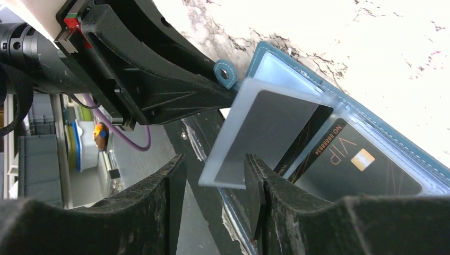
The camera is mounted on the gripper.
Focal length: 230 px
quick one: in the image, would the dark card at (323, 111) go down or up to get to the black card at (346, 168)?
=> down
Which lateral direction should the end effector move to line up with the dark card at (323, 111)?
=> right
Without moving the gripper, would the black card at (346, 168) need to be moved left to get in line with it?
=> yes
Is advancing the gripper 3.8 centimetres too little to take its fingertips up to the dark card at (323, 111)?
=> no
